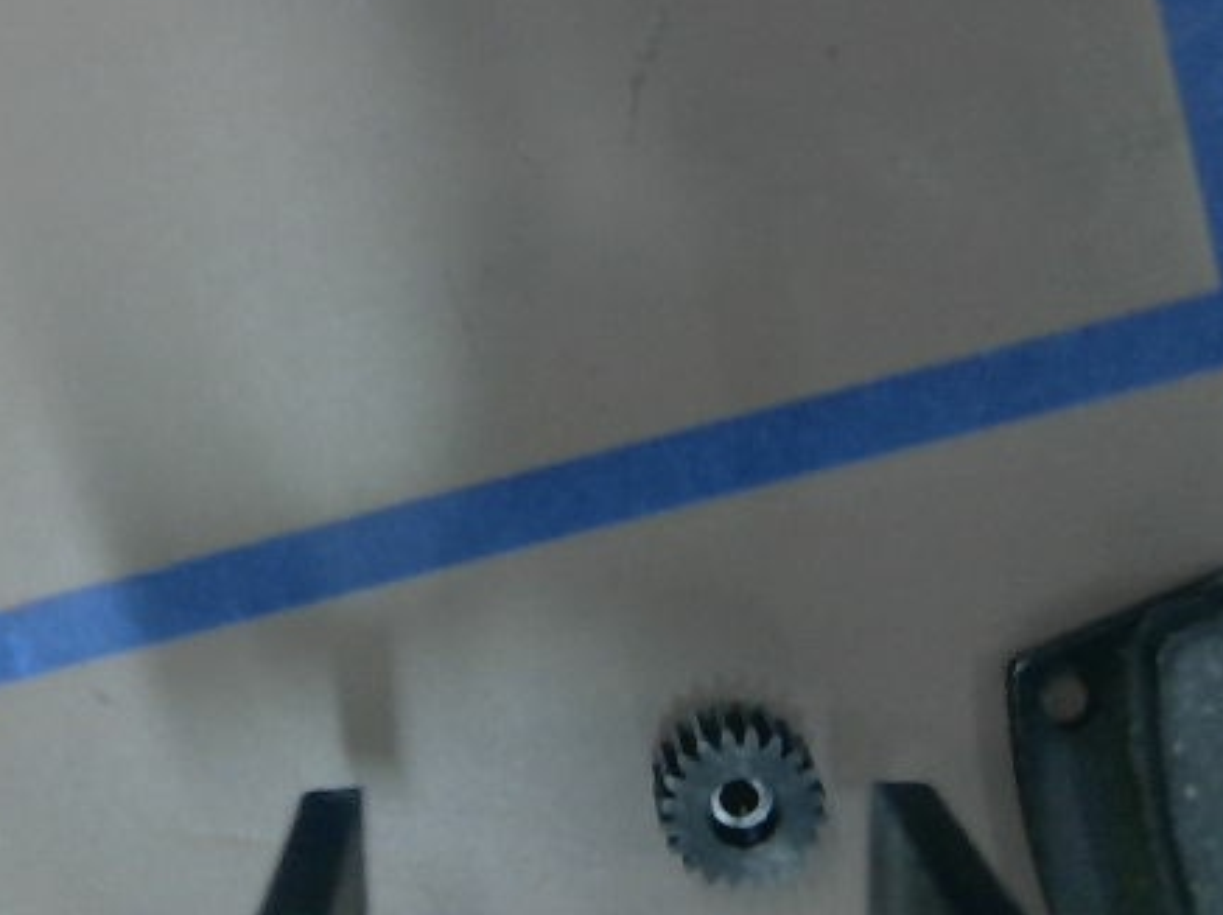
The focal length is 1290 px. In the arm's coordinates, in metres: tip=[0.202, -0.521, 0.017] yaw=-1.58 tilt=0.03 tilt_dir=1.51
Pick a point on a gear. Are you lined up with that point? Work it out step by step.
Gear: at (740, 793)
Spot straight below the gripper: (609, 794)
Offset right in the image ≈ 0.018 m
Offset up in the image ≈ 0.002 m
Image right, in the arm's axes = (cos(yaw), sin(yaw)) = (cos(-1.58), sin(-1.58)) = (-0.009, -1.000)
Image up, in the arm's axes = (-sin(yaw), cos(yaw)) = (1.000, -0.009)
Move = offset right × image right + offset up × image up = 0.018 × (-0.009, -1.000) + 0.002 × (1.000, -0.009) = (0.002, -0.018) m
New position = tip + move = (0.202, -0.521) + (0.002, -0.018) = (0.204, -0.539) m
Length of the move = √(0.002² + (-0.018)²) = 0.018 m
Lined up (within 0.02 m)? 0.018 < 0.02, so yes
